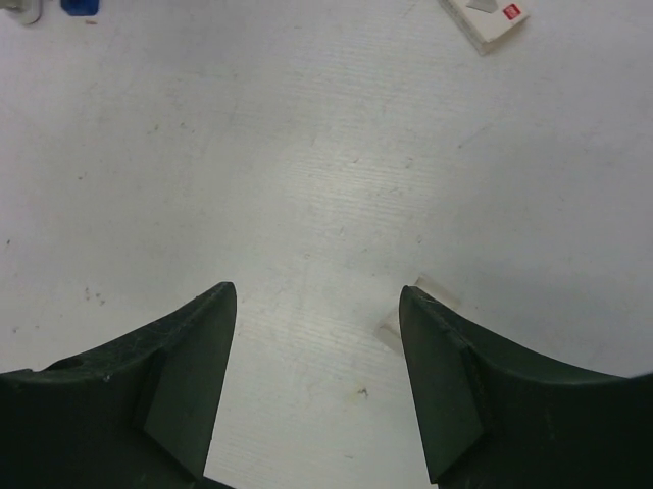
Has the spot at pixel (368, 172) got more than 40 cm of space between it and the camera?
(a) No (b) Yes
(a) No
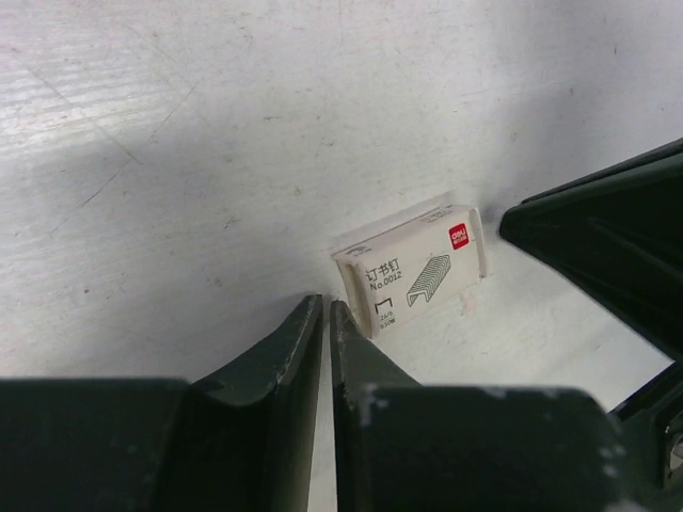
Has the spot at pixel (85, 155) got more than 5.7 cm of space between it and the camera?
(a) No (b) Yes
(b) Yes
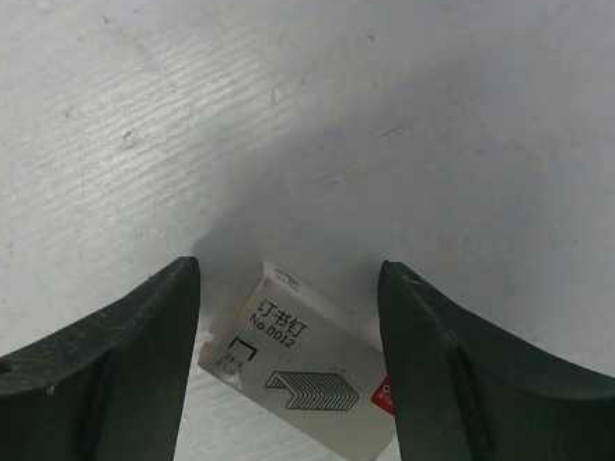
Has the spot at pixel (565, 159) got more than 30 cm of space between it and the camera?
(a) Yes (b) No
(b) No
